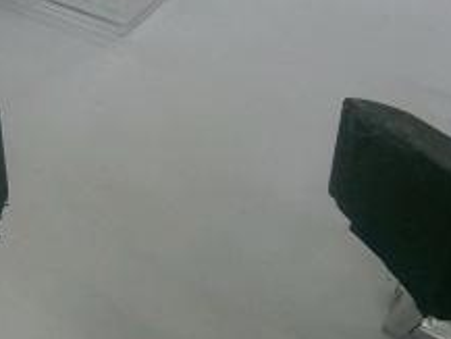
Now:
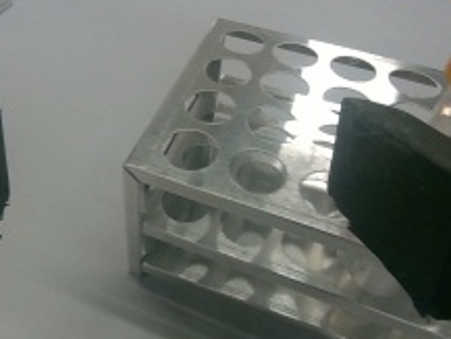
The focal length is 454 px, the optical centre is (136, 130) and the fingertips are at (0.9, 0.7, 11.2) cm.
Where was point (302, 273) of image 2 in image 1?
out of view
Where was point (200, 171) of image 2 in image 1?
out of view
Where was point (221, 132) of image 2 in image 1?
out of view
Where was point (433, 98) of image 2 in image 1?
out of view
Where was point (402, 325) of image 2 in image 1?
out of view
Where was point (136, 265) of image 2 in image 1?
[397, 323]
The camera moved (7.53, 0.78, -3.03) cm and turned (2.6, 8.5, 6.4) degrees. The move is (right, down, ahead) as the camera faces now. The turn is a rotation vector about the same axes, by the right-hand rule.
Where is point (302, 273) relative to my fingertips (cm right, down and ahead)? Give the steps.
Match in image 1: out of view, so can't triangulate
Estimated depth ≈ 15.3 cm
Right of the camera = (x - centre x) * depth / focal length = (302 - 136) * 15.3 / 454 = 5.6 cm
Down from the camera = (y - centre y) * depth / focal length = (273 - 130) * 15.3 / 454 = 4.8 cm
From the fingertips = (right, down, depth) - fingertips = (5.6, 4.8, 15.3) - (0.9, 0.7, 11.2) = (4.7, 4.1, 4.1) cm
If I closed now, would that point be between the fingertips? no
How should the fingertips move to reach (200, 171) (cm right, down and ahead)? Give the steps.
Match in image 1: out of view, so can't triangulate
Estimated depth ≈ 14.7 cm
Right of the camera = (x - centre x) * depth / focal length = (200 - 136) * 14.7 / 454 = 2.1 cm
Down from the camera = (y - centre y) * depth / focal length = (171 - 130) * 14.7 / 454 = 1.3 cm
From the fingertips = (right, down, depth) - fingertips = (2.1, 1.3, 14.7) - (0.9, 0.7, 11.2) = (1.2, 0.6, 3.5) cm
If I closed now, would that point be between the fingertips? no
